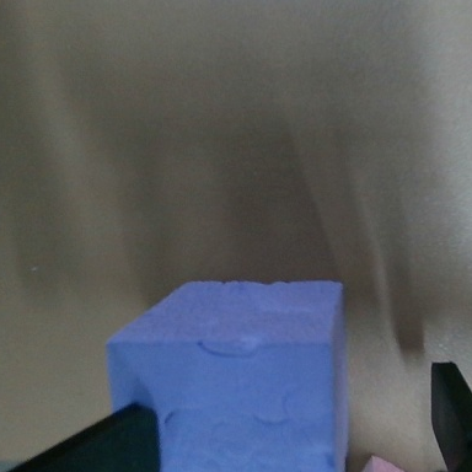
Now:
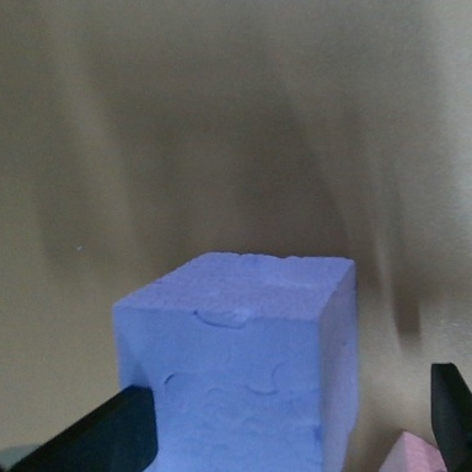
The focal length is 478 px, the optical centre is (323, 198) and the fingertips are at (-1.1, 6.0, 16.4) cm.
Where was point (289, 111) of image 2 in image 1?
[277, 120]
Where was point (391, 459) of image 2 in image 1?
out of view
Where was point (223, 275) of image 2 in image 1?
[214, 304]
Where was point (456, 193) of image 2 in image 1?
[450, 204]
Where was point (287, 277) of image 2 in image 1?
[281, 302]
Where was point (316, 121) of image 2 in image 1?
[304, 131]
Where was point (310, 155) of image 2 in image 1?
[297, 169]
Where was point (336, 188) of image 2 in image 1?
[324, 205]
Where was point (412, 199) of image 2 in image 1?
[404, 212]
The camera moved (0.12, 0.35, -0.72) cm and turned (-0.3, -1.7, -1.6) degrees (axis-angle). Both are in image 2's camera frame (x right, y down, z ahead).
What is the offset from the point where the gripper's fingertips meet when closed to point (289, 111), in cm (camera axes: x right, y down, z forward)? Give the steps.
Same point in image 1: (277, 120)
Lens distortion: small
Without the rotation = (277, 120) rotated by (0.3, 1.7, 1.6) degrees = (293, 117)
Parallax in y = 117 - 111 = 6 px, too small to triangulate
Estimated depth ≈ 17.0 cm
Right of the camera = (x - centre x) * depth / focal length = (289 - 323) * 17.0 / 478 = -1.2 cm
Down from the camera = (y - centre y) * depth / focal length = (111 - 198) * 17.0 / 478 = -3.1 cm
Offset = (right, down, depth) - fingertips = (-1.2, -3.1, 17.0) - (-1.1, 6.0, 16.4) = (-0.1, -9.1, 0.6) cm
Between the fingers? no
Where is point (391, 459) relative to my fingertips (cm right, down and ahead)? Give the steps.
Same point in image 1: out of view, so can't triangulate
Estimated depth ≈ 17.4 cm
Right of the camera = (x - centre x) * depth / focal length = (391 - 323) * 17.4 / 478 = 2.5 cm
Down from the camera = (y - centre y) * depth / focal length = (459 - 198) * 17.4 / 478 = 9.5 cm
Offset = (right, down, depth) - fingertips = (2.5, 9.5, 17.4) - (-1.1, 6.0, 16.4) = (3.6, 3.5, 1.0) cm
Between the fingers? no
